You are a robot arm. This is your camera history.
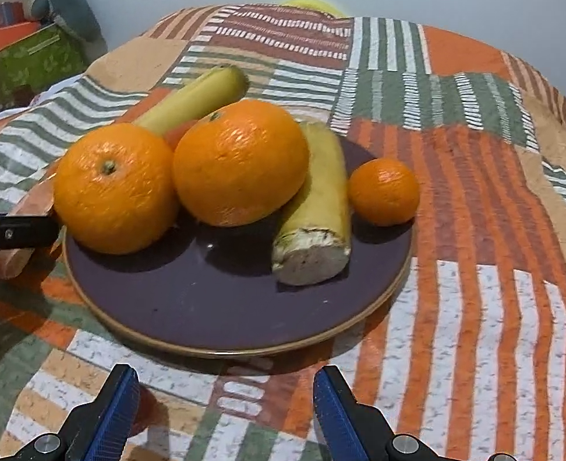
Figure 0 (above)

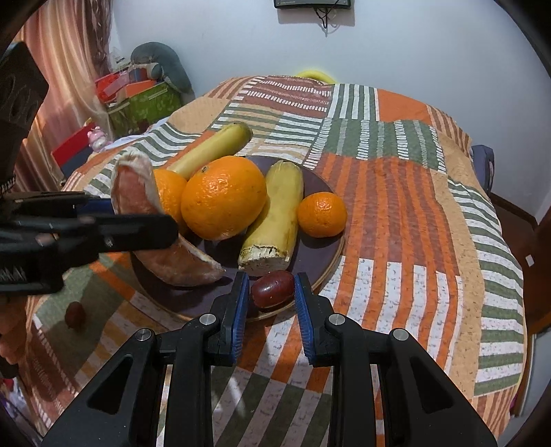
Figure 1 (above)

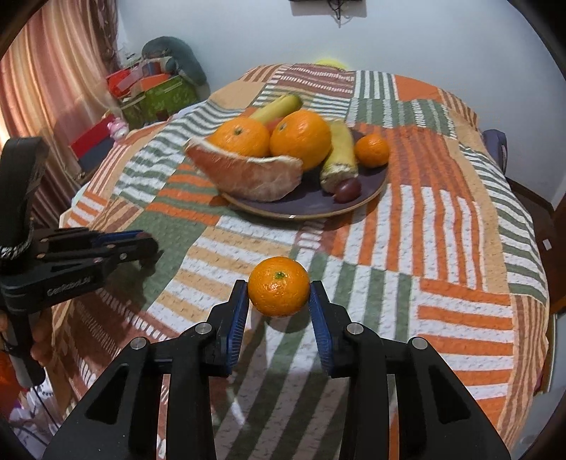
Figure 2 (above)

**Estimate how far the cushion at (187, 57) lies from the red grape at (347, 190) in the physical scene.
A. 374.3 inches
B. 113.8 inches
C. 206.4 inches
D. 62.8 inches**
D. 62.8 inches

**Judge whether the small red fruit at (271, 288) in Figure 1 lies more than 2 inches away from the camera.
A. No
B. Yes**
B. Yes

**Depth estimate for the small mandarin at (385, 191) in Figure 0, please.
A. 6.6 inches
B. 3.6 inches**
A. 6.6 inches

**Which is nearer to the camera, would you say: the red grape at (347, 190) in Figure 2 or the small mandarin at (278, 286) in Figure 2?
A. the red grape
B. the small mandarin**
B. the small mandarin

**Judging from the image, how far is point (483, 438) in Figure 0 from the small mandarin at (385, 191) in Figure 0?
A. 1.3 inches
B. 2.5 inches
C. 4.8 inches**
C. 4.8 inches

